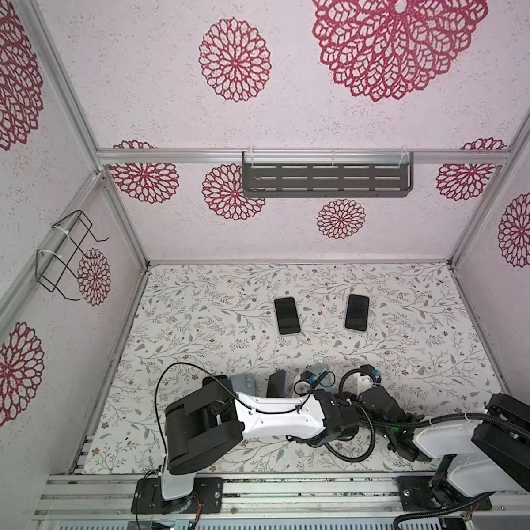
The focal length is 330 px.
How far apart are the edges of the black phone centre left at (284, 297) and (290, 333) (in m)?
0.129
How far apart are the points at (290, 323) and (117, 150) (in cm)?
71.4
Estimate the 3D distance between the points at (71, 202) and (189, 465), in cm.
75.6
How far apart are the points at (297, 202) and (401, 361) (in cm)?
60.4
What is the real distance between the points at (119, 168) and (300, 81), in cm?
58.0
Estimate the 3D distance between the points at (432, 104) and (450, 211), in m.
0.392
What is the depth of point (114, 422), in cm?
86.5
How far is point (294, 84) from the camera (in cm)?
81.5
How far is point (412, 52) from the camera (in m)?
0.766
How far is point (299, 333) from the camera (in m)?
1.040
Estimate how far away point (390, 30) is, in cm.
73.0
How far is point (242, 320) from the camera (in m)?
1.070
